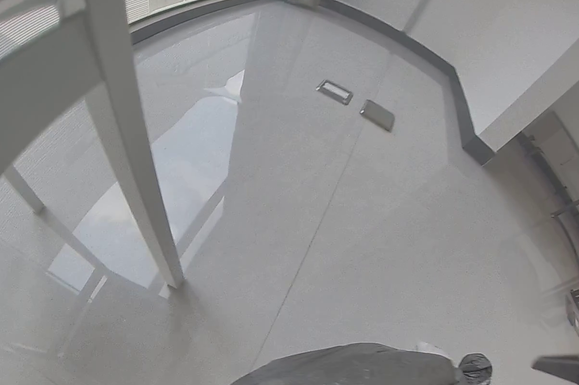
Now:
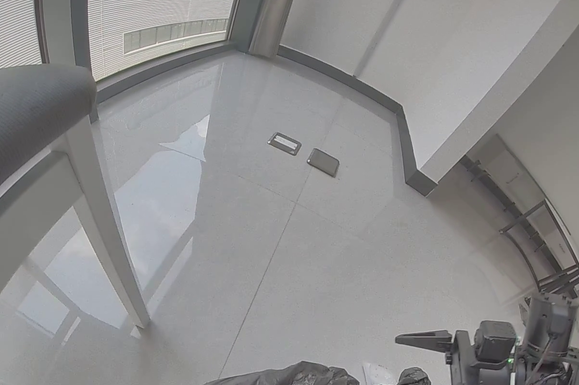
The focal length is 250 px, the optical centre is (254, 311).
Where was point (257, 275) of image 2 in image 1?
[312, 232]
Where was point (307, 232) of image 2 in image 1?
[365, 187]
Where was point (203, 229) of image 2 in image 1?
[247, 174]
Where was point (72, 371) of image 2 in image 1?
[84, 341]
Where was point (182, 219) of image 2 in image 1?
[221, 162]
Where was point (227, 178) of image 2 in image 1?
[273, 121]
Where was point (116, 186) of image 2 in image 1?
[141, 125]
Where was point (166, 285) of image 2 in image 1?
[202, 237]
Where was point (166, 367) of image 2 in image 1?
[201, 339]
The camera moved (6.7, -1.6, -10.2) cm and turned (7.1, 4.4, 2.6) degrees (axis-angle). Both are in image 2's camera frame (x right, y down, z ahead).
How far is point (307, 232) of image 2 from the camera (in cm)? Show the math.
In image 1: (365, 187)
Lens distortion: too large to triangulate
Depth by eye ≈ 73.1 cm
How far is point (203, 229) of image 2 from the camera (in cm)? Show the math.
In image 1: (247, 174)
Lens distortion: too large to triangulate
Depth by eye ≈ 64.1 cm
